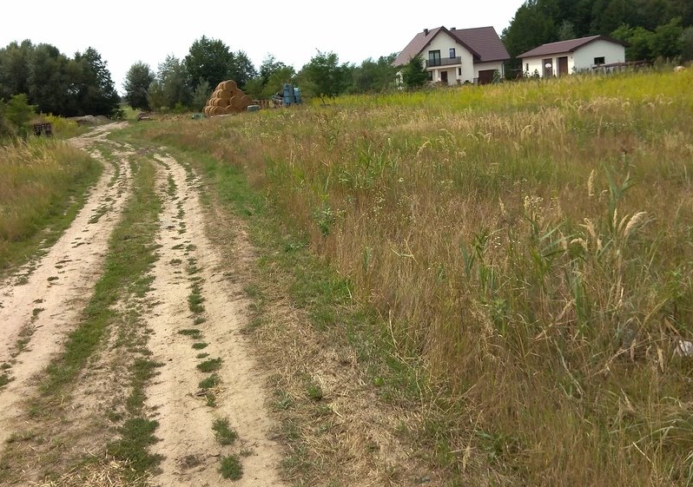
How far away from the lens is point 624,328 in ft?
11.8

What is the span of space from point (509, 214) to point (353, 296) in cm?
165

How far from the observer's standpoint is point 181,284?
6891mm

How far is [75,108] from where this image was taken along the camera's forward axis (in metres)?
55.3

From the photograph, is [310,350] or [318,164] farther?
[318,164]

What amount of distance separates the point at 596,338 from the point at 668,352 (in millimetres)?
373

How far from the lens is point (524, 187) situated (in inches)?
285

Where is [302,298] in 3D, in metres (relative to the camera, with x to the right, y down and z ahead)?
(-0.41, 0.51, 5.80)

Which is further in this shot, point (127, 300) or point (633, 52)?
point (633, 52)

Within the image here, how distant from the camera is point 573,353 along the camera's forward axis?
142 inches

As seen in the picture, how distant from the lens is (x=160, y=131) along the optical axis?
96.9 feet

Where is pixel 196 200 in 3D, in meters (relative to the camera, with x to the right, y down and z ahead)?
(-2.93, -0.85, 11.97)

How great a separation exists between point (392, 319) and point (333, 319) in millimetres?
669

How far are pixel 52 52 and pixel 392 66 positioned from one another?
32.4 m

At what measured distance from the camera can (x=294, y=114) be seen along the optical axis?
2140cm

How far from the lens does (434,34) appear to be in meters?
63.8

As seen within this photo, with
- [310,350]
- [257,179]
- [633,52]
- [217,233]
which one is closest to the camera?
[310,350]

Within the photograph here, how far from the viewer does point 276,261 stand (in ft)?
23.3

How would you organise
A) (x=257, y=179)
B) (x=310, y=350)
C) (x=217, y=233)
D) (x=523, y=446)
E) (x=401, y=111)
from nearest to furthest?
(x=523, y=446) < (x=310, y=350) < (x=217, y=233) < (x=257, y=179) < (x=401, y=111)

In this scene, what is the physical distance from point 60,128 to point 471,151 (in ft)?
116

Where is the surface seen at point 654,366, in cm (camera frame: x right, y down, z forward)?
(159, 64, 322)

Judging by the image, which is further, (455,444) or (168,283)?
(168,283)

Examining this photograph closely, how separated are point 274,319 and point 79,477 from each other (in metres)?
2.31
